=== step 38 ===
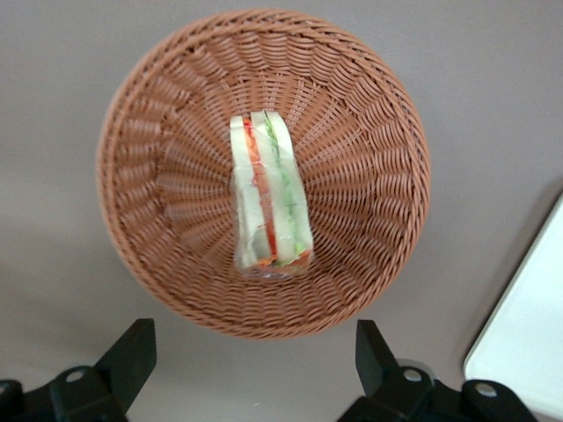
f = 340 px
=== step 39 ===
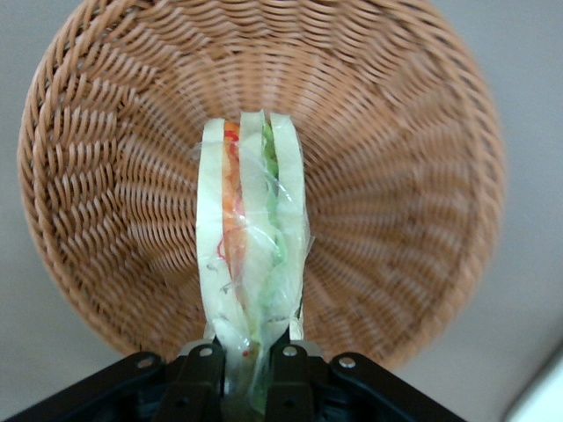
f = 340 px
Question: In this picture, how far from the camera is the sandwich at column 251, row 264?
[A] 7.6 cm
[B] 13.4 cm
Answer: B

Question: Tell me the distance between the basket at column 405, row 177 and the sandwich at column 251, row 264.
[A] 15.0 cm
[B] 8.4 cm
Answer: A

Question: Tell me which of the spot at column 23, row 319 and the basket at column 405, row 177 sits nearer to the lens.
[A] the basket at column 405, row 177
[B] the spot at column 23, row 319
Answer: A

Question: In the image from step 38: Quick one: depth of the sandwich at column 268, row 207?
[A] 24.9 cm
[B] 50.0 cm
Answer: A

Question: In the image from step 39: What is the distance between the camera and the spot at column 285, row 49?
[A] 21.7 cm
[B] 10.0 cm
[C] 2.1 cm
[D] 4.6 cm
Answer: A

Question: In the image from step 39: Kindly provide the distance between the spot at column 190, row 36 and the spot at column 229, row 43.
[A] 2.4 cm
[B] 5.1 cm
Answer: A

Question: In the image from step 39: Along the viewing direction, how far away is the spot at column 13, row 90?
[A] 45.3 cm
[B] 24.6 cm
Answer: B

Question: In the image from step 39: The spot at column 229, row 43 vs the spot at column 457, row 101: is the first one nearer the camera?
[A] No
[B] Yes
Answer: A

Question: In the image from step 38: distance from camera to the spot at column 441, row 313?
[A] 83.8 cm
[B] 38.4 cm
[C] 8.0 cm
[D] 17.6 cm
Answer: B

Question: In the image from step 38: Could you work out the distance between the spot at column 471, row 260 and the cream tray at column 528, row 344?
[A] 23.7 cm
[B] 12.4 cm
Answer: B

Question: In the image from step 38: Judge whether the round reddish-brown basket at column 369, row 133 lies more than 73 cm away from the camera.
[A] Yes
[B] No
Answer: B

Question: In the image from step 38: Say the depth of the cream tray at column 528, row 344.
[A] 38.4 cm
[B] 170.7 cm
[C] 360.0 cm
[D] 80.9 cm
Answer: A

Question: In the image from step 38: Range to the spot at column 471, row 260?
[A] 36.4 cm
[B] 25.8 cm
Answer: A

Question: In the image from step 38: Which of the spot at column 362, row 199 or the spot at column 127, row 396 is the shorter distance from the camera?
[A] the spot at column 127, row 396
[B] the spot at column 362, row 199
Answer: A

